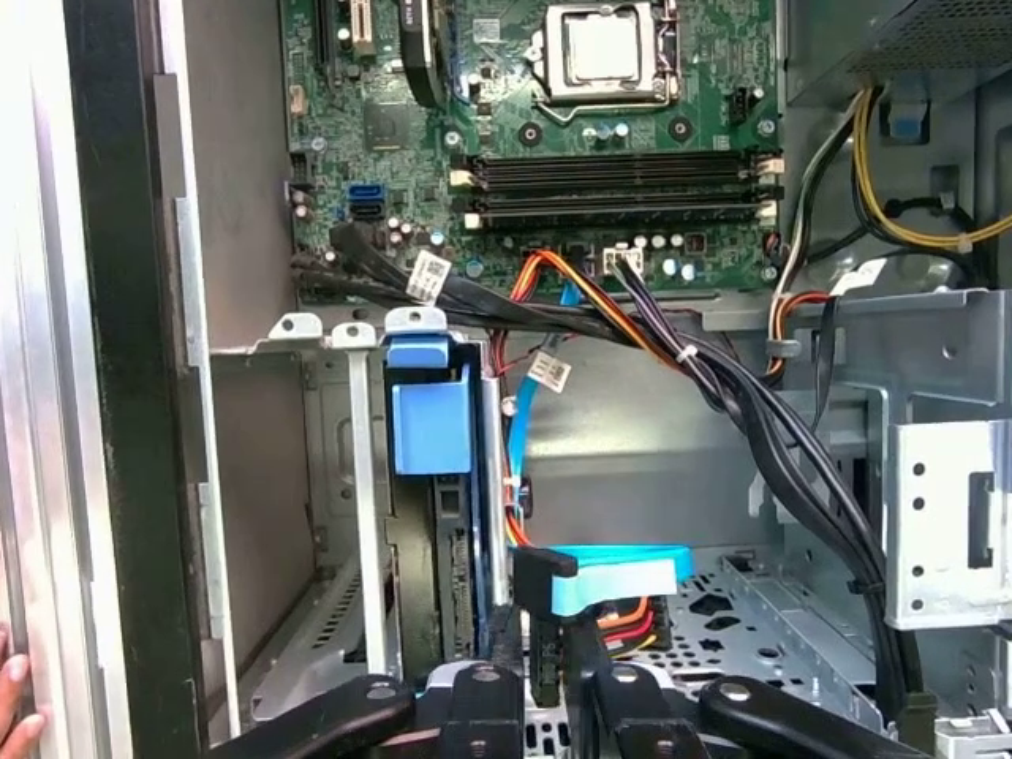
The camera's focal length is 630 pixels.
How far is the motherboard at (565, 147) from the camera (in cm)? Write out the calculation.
Real size ≈ 24.7 cm
Opposite edges: (290, 147), (778, 147)
Size in pixels = 778 - 290 = 488 px
Distance from the camera = focal length × real size / size in pixels = 630 × 24.7 / 488 = 31.9 cm
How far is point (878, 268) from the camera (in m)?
0.245
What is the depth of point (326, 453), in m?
0.340
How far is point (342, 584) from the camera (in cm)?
30.0
